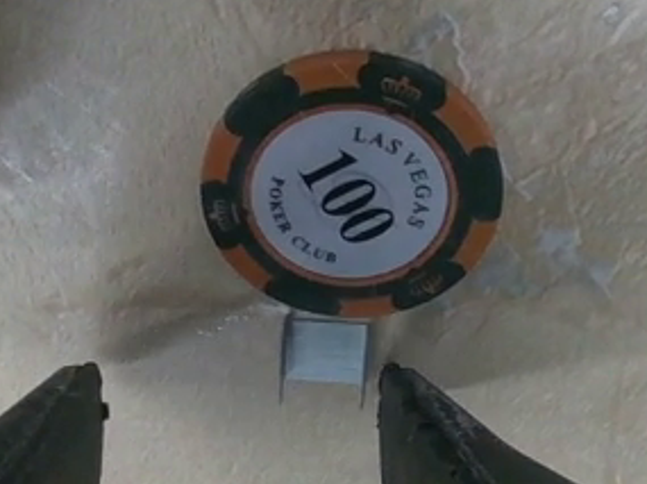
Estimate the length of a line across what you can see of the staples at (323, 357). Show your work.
Actual span ≈ 1.3 cm
Opposite edges: (280, 355), (368, 361)
Span in the image = √((368 − 280)² + (361 − 355)²) = 88 px
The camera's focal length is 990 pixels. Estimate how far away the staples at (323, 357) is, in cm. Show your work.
Depth = focal length × actual span ÷ span in the image = 990 × 1.3 ÷ 88 = 14.6 cm
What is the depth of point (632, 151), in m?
0.12
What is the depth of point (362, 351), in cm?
14.9
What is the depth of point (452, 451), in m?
0.11
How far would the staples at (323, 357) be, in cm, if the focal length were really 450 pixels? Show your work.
Depth = focal length × actual span ÷ span in the image = 450 × 1.3 ÷ 88 = 6.6 cm
